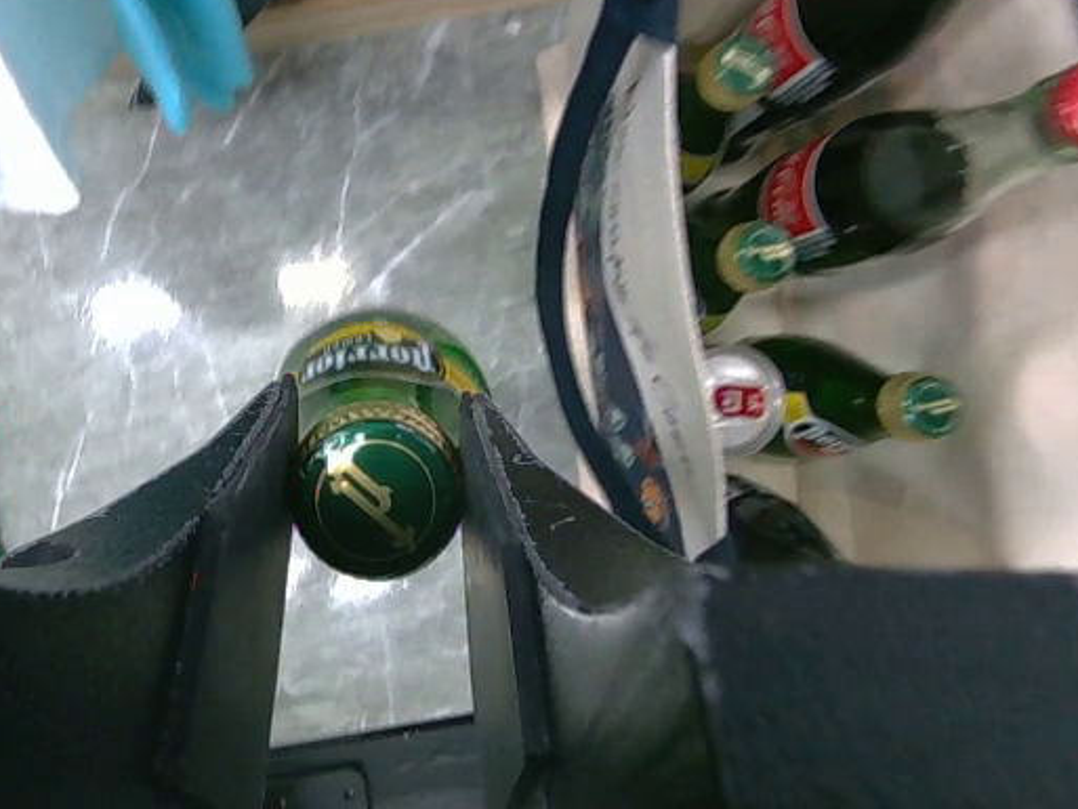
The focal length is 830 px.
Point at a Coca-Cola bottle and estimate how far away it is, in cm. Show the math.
Position in the image: (894, 179)
Edge pixels: (885, 114), (921, 243)
Apparent size = sqrt((921 - 885)^2 + (243 - 114)^2) = 134 px
Actual size ≈ 5.3 cm
Depth = focal length * actual size / apparent size = 830 * 5.3 / 134 = 32.8 cm
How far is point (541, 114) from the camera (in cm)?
52.0
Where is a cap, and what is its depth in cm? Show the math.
Position in the image: (744, 387)
Edge pixels: (744, 347), (744, 454)
Apparent size = 454 - 347 = 107 px
Actual size ≈ 4.9 cm
Depth = focal length * actual size / apparent size = 830 * 4.9 / 107 = 38.0 cm
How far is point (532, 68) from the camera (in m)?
0.52
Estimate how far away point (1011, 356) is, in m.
0.34
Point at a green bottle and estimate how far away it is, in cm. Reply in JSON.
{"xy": [385, 377], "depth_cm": 15.1}
